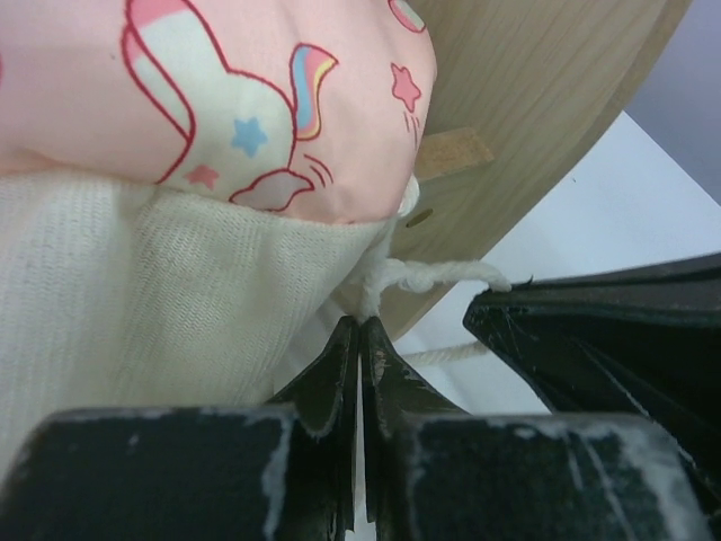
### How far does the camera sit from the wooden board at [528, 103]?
11.0 centimetres

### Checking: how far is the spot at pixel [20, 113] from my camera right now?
4.8 centimetres

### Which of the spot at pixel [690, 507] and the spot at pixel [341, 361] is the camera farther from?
The spot at pixel [341, 361]

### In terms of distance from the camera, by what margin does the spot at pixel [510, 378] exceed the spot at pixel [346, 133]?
16.1 centimetres

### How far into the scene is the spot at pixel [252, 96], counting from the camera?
5.8 centimetres

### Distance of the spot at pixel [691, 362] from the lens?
9.3 centimetres

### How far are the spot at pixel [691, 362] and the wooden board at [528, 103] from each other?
7.0 centimetres

